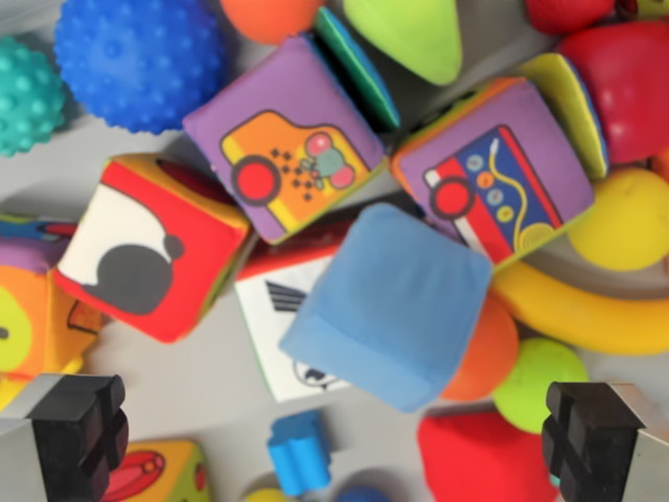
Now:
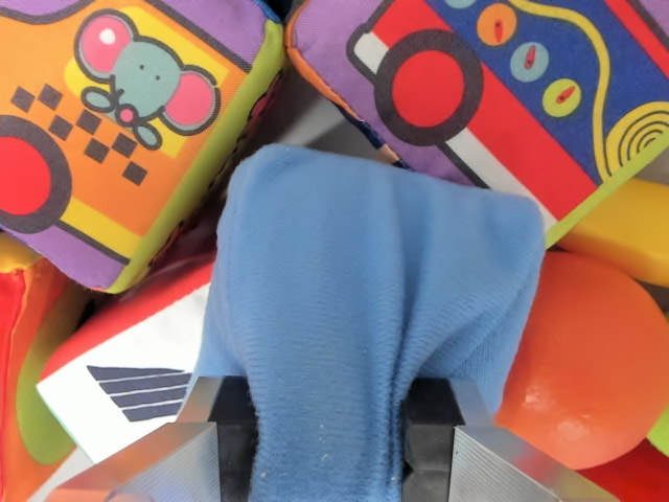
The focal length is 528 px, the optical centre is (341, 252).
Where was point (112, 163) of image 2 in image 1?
[300, 190]
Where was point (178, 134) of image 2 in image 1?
[331, 187]
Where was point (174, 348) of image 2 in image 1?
[290, 277]
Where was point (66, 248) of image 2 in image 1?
[264, 218]
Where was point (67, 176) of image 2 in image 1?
[280, 189]
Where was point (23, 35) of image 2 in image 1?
[286, 129]
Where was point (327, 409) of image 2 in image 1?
[368, 313]
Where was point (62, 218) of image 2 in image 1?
[268, 205]
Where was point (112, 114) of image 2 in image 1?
[309, 171]
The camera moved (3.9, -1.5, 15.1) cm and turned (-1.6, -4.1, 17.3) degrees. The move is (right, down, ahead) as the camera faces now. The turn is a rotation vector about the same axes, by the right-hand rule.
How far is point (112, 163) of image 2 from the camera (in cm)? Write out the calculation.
Match in image 1: (300, 190)
Lens distortion: small
Corrected for the turn = (300, 190) rotated by (1.6, 4.1, -17.3) degrees = (318, 185)
Disparity in x = 318 - 112 = 206 px
Pixels from centre = 318 - 341 = -23 px
Depth = (focal length * move right - pixels from centre * move ahead) / disparity = (528 * 3.9 - (-23) * 15.1) / 206 = (2059.2 - (-347.3)) / 206 = 2406.5 / 206 = 11.7 cm
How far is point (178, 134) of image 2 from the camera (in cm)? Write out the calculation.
Match in image 1: (331, 187)
Lens distortion: small
Corrected for the turn = (331, 187) rotated by (1.6, 4.1, -17.3) degrees = (347, 172)
Disparity in x = 347 - 178 = 169 px
Pixels from centre = 347 - 341 = 6 px
Depth = (focal length * move right - pixels from centre * move ahead) / disparity = (528 * 3.9 - 6 * 15.1) / 169 = (2059.2 - 90.6) / 169 = 1968.6 / 169 = 11.6 cm
